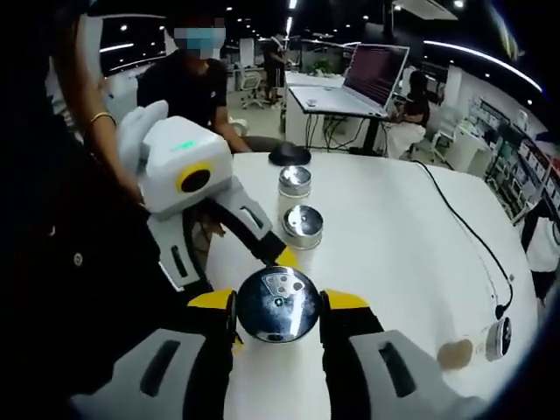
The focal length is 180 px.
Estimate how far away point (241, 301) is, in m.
0.100
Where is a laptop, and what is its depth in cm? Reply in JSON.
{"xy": [364, 94], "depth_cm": 49.9}
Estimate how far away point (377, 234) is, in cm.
28.8
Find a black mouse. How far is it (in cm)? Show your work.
Pixel: (286, 153)
Edges: (269, 154), (310, 154)
Size in the image = 310 − 269 = 41 px
Real size ≈ 9.9 cm
Depth = focal length × real size ÷ size in the image = 180 × 9.9 ÷ 41 = 43.5 cm
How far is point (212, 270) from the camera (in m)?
0.241
